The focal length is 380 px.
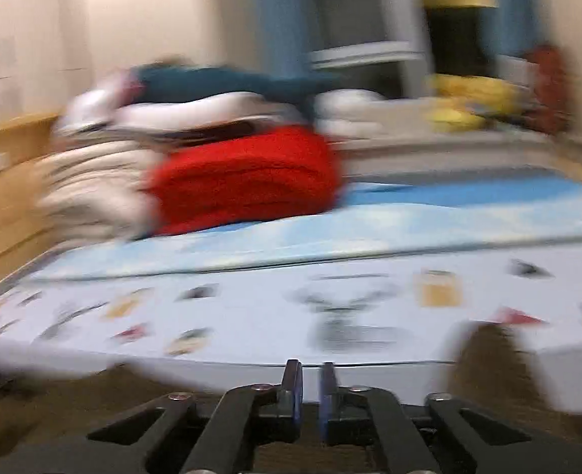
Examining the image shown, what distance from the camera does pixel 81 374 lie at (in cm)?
50.7

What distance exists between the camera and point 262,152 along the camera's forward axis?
3.354 feet

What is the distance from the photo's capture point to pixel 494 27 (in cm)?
158.7

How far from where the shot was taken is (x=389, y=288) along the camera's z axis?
581 mm

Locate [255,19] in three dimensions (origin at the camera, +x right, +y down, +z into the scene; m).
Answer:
(-0.210, -1.231, 1.880)

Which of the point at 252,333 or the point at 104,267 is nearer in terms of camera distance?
the point at 252,333

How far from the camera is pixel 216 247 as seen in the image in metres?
0.962

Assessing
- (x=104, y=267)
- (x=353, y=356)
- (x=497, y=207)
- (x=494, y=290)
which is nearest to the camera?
(x=353, y=356)

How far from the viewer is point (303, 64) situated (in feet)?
6.467

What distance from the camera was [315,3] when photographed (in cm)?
210.4

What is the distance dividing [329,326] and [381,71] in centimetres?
202.2

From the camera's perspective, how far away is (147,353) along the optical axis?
1.767ft

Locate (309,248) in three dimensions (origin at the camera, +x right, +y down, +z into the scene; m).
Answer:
(0.040, 0.025, 0.812)

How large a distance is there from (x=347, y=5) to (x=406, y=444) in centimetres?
251.6

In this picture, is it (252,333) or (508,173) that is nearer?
(252,333)

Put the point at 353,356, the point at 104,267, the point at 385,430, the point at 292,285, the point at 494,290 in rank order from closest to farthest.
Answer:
the point at 385,430 < the point at 353,356 < the point at 494,290 < the point at 292,285 < the point at 104,267

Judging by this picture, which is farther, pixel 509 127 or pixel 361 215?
pixel 509 127

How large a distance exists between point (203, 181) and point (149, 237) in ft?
0.989

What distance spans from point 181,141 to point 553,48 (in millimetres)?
1422

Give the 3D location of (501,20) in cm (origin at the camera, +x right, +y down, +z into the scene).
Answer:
(106.4, -117.6, 152.5)

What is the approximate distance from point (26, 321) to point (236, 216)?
66.5cm

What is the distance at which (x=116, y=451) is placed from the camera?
0.190 ft

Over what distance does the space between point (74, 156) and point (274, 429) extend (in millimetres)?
1491
